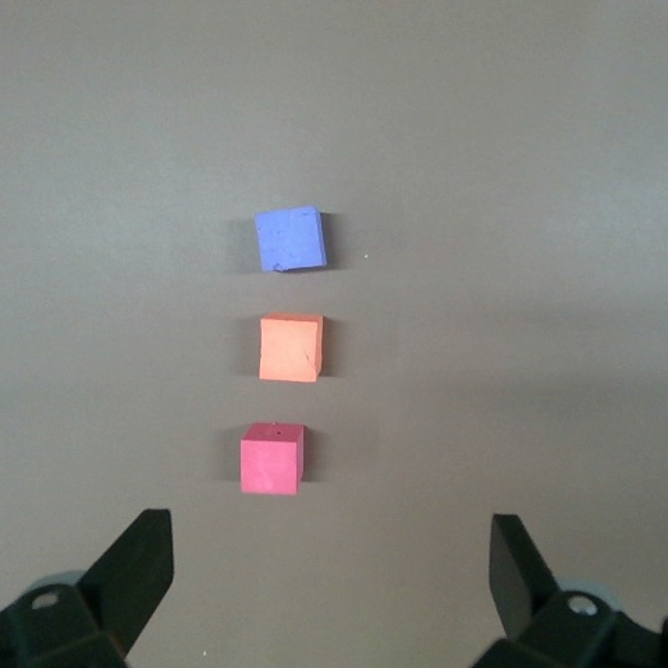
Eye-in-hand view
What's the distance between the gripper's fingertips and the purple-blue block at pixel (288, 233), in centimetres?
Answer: around 41.5cm
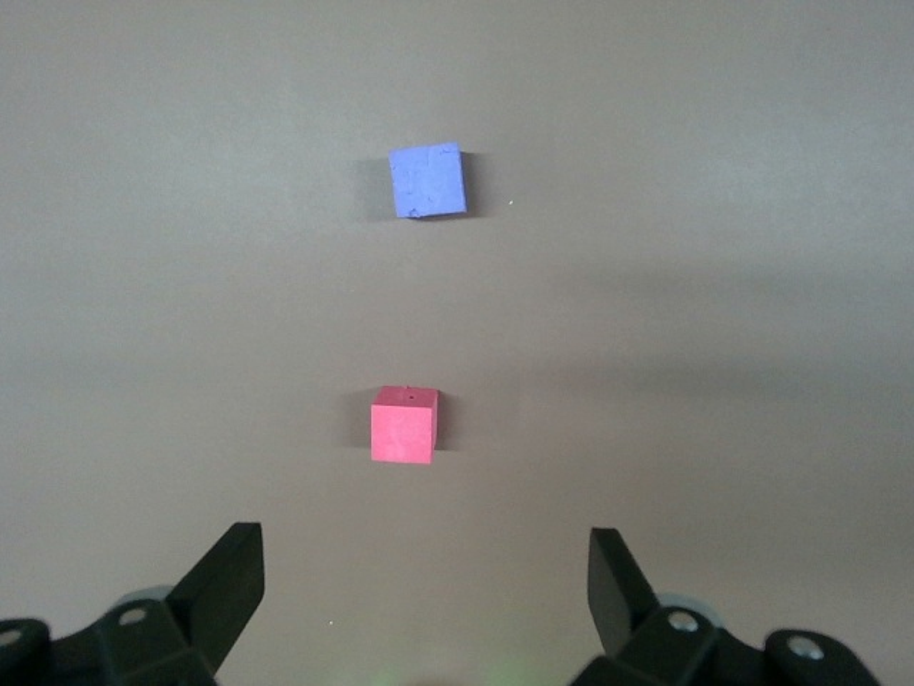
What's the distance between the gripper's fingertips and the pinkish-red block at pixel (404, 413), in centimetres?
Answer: around 37.6cm
